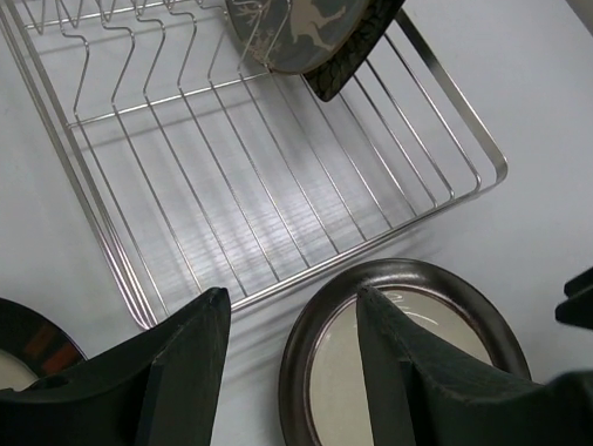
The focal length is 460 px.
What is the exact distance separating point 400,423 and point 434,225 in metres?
0.404

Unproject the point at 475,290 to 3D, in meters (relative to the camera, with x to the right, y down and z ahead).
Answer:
(0.162, 0.061, 0.409)

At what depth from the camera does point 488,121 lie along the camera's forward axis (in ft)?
1.762

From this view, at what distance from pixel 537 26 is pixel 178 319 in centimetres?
70.6

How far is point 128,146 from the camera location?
0.413m

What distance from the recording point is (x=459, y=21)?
597 millimetres

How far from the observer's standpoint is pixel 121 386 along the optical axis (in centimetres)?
6.9

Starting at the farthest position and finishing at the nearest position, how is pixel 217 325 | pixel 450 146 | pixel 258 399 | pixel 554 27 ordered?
pixel 554 27 > pixel 450 146 > pixel 258 399 > pixel 217 325

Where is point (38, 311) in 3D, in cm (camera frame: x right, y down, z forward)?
(-19.2, 6.6, 34.1)

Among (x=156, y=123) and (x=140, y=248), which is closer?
(x=140, y=248)

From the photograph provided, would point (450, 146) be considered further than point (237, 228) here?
Yes

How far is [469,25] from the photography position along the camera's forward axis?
1.968ft

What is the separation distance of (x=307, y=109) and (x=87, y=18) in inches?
9.05

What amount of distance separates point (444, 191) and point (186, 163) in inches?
10.33

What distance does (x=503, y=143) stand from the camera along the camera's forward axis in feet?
1.742

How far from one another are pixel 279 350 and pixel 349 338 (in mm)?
60

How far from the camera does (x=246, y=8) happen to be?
1.514ft

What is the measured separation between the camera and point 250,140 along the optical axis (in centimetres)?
44.6

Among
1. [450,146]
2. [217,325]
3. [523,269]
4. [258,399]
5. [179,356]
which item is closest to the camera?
[179,356]

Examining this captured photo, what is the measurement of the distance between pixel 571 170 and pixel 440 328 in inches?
11.43

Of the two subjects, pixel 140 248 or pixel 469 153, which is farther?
pixel 469 153

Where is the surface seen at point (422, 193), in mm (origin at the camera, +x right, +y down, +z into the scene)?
(130, -31, 471)

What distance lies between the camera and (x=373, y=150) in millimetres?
477
